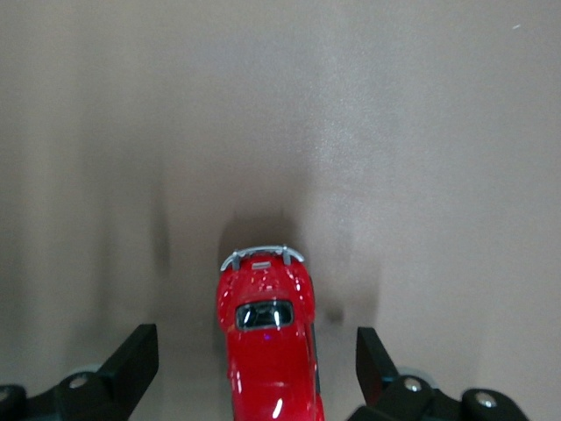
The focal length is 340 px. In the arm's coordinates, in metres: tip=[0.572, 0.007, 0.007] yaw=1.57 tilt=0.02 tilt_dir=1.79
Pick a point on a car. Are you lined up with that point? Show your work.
Car: at (266, 346)
Going straight down, the gripper lands at: (260, 335)
Offset right in the image ~ 0.003 m
Offset up in the image ~ 0.009 m, after correcting for the viewing angle (in raw pixels, the point is below the landing spot)
Image right, in the arm's axes = (cos(yaw), sin(yaw)) = (cos(1.57), sin(1.57)) = (0.001, 1.000)
Image up, in the arm's axes = (-sin(yaw), cos(yaw)) = (-1.000, 0.001)
Move = offset right * image right + offset up * image up = 0.003 * (0.001, 1.000) + 0.009 * (-1.000, 0.001) = (-0.009, 0.003) m
Target = tip + move = (0.572, 0.007) + (-0.009, 0.003) = (0.563, 0.010) m
Length of the move = sqrt((-0.009)**2 + 0.003**2) = 0.009 m
Lined up (within 0.02 m)? 0.009 < 0.02, so yes
